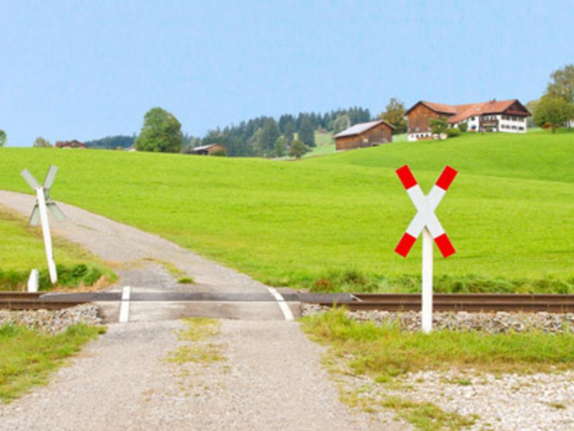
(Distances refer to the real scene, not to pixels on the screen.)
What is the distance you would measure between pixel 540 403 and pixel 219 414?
11.6 feet

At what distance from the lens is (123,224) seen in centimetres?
3339

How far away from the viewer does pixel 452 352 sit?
33.0ft

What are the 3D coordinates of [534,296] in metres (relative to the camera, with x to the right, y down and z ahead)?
(5.12, 1.68, 14.89)

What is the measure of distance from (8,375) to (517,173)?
76297mm

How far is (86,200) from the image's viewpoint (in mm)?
43314

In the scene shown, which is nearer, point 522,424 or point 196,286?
point 522,424

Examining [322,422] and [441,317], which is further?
[441,317]

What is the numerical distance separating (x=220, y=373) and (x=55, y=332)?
435 centimetres

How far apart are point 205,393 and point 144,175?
2122 inches

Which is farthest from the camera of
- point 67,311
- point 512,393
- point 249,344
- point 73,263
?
point 73,263

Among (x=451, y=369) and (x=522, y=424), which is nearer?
(x=522, y=424)

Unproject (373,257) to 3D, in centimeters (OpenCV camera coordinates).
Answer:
(309, 150, 2544)

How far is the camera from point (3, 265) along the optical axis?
63.2 feet

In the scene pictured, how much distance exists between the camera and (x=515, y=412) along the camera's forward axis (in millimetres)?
7487

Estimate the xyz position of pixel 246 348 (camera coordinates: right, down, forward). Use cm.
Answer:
(-60, 197, 1030)

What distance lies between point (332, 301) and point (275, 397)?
646 cm

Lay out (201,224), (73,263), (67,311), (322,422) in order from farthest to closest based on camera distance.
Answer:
1. (201,224)
2. (73,263)
3. (67,311)
4. (322,422)

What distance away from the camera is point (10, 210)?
118 feet

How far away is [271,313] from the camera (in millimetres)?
13336

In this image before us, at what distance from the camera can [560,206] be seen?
138ft

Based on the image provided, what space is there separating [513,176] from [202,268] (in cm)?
6217

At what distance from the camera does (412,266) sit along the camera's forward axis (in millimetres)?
22935
